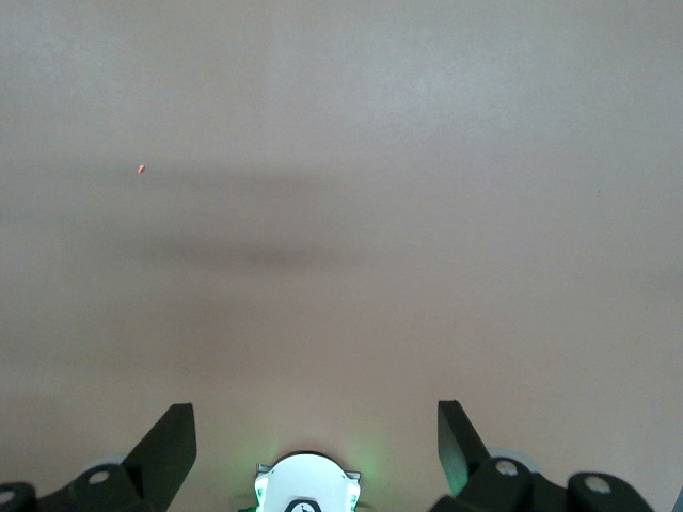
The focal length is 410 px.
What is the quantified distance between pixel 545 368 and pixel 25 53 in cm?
88.8

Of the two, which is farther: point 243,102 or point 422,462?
point 422,462

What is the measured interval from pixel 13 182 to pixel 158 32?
309 millimetres

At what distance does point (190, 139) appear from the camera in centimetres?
57.0

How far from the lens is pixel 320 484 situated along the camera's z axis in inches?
26.87

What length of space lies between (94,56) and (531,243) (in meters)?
0.659

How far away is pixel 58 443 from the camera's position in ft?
2.443

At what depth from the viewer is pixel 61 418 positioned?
0.727 meters

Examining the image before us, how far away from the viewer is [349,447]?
734 mm

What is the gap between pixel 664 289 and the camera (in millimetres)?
628

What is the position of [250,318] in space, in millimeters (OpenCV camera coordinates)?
(-149, 97, 657)

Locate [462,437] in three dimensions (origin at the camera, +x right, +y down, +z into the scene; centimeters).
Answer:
(3.5, 5.3, 12.1)

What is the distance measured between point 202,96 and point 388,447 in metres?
0.644

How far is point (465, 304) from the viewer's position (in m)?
0.642

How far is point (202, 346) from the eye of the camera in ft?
2.213

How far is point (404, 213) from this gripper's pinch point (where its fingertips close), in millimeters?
463

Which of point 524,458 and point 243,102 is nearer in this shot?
point 243,102

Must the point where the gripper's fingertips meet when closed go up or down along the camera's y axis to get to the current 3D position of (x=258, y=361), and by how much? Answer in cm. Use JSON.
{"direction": "down", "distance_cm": 11.1}

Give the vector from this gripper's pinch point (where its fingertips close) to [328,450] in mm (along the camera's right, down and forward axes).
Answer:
(-18, 287, 574)

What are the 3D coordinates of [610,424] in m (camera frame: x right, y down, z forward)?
(0.462, 0.288, 0.707)

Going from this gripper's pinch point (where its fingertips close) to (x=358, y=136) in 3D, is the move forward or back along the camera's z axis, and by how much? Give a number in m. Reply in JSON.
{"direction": "forward", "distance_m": 0.402}

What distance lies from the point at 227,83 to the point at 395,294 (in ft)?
1.258

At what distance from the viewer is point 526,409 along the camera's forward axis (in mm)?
702

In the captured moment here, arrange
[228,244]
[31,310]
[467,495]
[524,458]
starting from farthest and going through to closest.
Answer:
[524,458] → [31,310] → [228,244] → [467,495]

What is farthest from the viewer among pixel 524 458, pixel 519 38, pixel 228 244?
pixel 524 458

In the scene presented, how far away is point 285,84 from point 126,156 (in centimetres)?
24.8

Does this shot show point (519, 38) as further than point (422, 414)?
No
